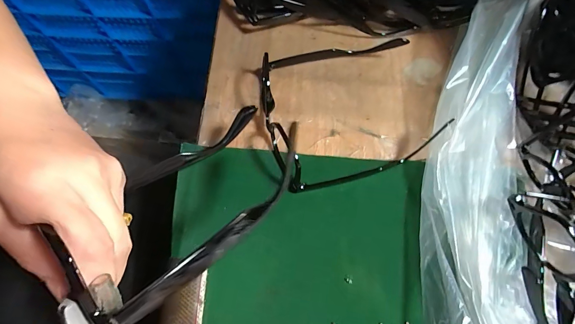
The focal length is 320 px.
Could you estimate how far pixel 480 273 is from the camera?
0.786ft

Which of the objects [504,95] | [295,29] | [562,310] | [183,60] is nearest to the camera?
[562,310]

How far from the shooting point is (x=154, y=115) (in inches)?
32.82

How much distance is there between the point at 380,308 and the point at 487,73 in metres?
0.229

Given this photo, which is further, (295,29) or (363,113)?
(295,29)

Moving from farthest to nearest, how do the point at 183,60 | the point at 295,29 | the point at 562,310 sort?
1. the point at 183,60
2. the point at 295,29
3. the point at 562,310

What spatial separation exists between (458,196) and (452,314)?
0.094 metres

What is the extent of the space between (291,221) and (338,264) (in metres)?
0.055

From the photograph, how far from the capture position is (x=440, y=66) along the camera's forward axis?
0.361 metres

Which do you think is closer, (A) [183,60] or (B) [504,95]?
(B) [504,95]

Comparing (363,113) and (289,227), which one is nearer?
(289,227)

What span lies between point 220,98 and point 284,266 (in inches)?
7.16

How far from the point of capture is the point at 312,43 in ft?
1.196

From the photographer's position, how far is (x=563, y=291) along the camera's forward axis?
245 millimetres

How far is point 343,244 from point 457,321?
99mm

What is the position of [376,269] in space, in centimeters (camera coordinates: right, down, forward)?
(7.7, 9.2, 27.3)

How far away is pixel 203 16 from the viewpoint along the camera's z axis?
54.9cm

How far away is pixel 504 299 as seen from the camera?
0.235m

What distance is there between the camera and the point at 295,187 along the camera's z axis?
29.2 cm

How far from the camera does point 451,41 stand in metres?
0.374

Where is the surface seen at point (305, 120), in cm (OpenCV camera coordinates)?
(1.8, -4.2, 32.5)

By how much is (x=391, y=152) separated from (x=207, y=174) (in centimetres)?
18.2

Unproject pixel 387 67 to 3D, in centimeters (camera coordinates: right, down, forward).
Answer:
(11.2, -10.6, 35.5)
